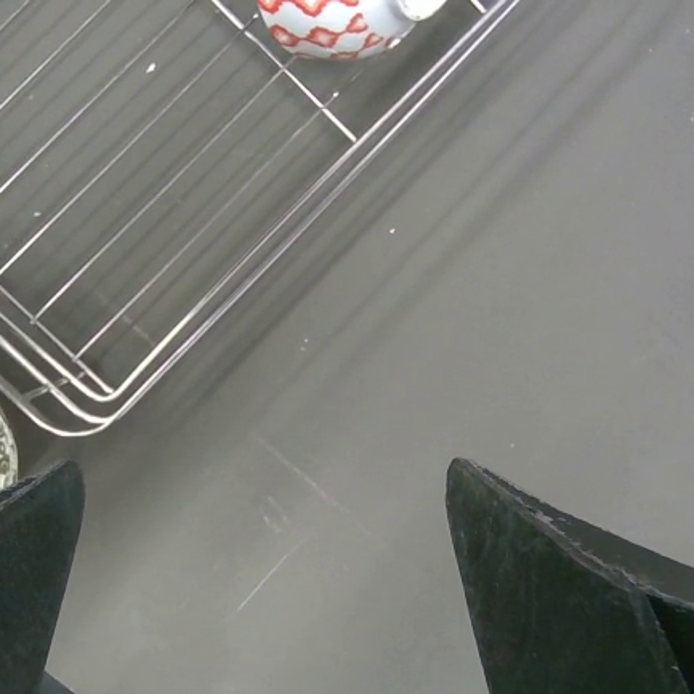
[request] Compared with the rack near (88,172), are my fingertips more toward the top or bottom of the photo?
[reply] bottom
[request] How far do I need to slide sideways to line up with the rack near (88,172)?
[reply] 4.1 in left
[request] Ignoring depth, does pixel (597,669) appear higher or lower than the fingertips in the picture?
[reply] lower
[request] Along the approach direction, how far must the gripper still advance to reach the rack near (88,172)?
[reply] 9.6 in
